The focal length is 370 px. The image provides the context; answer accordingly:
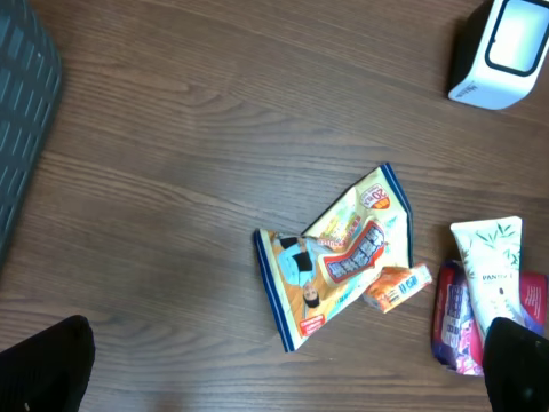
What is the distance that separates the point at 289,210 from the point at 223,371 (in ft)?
0.687

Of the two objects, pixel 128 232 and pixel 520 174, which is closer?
pixel 128 232

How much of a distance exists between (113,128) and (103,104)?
0.030m

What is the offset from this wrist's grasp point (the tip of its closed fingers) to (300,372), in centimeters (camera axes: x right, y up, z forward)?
(3.1, -17.2, 36.1)

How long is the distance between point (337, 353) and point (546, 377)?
424 millimetres

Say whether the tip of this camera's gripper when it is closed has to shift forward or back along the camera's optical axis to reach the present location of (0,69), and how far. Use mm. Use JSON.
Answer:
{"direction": "forward", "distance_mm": 203}

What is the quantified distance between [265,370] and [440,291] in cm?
24.4

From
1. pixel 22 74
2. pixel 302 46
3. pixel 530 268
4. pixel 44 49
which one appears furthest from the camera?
pixel 530 268

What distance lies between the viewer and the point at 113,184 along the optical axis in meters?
0.434

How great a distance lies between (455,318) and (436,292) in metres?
0.052

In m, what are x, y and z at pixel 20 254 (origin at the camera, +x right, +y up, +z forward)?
(-0.283, -0.054, 0.417)

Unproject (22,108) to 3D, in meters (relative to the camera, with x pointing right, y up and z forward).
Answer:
(-0.234, 0.091, 0.348)

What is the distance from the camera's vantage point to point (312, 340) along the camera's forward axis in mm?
461

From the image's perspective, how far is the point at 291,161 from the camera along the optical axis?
466mm

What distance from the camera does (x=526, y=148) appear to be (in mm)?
516

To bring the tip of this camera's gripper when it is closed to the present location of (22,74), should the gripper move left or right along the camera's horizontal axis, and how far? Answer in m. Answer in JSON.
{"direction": "left", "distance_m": 0.224}

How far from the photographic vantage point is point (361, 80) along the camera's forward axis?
485 millimetres

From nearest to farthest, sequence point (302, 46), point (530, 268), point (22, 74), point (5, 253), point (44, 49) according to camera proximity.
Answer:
point (22, 74), point (44, 49), point (5, 253), point (302, 46), point (530, 268)

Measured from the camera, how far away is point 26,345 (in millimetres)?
78

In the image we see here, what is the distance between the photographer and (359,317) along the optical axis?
47.0 centimetres

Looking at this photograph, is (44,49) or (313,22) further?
(313,22)

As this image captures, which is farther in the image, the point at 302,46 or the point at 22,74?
the point at 302,46

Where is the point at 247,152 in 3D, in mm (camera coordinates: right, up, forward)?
(-33, 65, 459)

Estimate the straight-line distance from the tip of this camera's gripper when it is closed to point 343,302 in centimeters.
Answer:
32.1

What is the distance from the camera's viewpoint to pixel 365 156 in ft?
1.577

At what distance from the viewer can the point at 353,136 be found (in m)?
0.480

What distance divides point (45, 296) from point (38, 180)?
0.131 m
